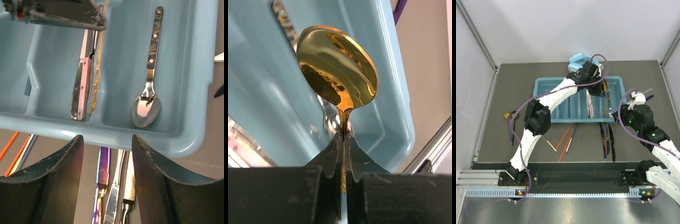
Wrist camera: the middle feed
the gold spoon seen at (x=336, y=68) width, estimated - 6.0 cm
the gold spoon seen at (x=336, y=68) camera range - 11.5 cm
